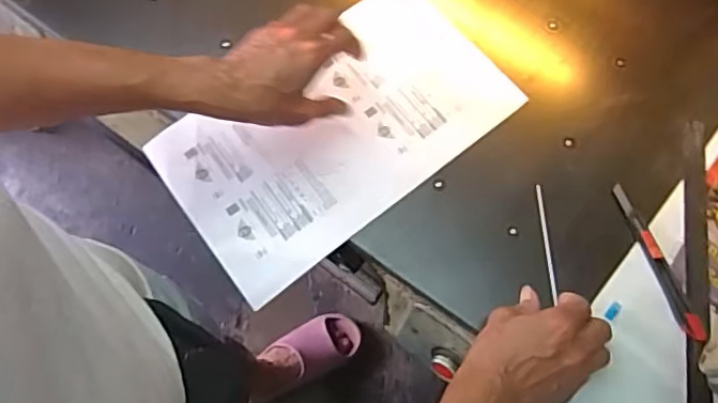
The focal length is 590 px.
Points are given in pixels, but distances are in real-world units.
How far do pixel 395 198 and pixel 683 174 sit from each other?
300mm

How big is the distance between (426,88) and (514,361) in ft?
0.991

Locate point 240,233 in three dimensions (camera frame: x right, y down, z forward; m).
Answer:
(-0.117, 0.030, 0.601)

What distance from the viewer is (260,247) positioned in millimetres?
596

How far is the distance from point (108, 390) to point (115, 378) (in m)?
0.011

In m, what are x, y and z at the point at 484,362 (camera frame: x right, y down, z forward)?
(0.098, 0.124, 0.472)

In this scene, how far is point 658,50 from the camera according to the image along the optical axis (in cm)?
65.5

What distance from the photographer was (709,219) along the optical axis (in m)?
0.588

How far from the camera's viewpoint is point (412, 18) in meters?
0.661

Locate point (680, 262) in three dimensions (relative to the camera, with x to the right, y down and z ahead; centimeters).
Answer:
(31.2, 5.8, 57.4)

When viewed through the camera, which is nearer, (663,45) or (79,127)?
(663,45)

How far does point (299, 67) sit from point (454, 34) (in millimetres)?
229

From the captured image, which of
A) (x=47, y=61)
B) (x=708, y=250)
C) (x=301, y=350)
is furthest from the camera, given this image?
(x=301, y=350)

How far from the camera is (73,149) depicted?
1528 millimetres

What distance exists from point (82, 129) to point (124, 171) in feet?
0.476

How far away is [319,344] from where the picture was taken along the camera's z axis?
1.400 metres

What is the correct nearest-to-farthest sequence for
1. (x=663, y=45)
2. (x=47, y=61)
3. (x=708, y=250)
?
(x=47, y=61) < (x=708, y=250) < (x=663, y=45)

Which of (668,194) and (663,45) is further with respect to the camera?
(663,45)

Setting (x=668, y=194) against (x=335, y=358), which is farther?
(x=335, y=358)

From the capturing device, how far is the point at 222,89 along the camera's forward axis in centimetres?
48.9

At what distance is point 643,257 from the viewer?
1.865 ft

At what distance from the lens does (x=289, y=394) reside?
56.20 inches

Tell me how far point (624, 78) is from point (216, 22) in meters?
0.475
